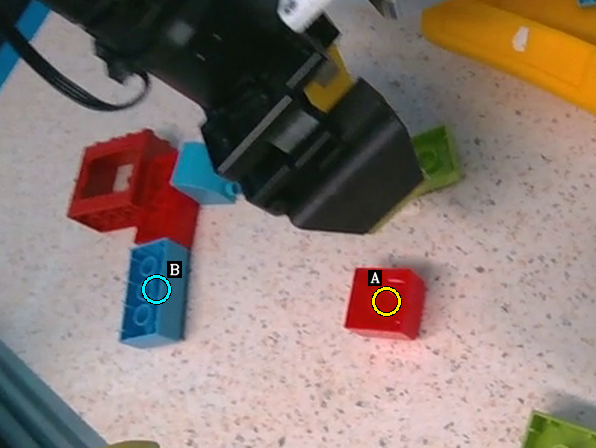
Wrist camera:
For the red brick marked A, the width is 3.7 cm.
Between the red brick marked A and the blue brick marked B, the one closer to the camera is the red brick.
